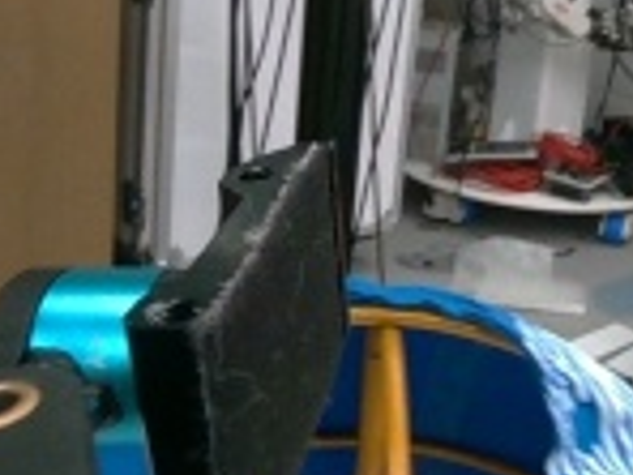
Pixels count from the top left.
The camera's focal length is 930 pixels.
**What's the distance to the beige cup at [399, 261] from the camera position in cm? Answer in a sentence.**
I can't answer that: there isn't a beige cup in the photo.

**Estimate how far from the lens the spot at [553, 117] is. I need it in cm. Answer in a sentence.**
It's roughly 317 centimetres from the lens.

**So how far away from us is the spot at [592, 104] in this picture in cm? Tell me briefly.**
360 centimetres or so.

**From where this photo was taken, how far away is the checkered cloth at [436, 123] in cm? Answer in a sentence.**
No checkered cloth in view, so I can't say.

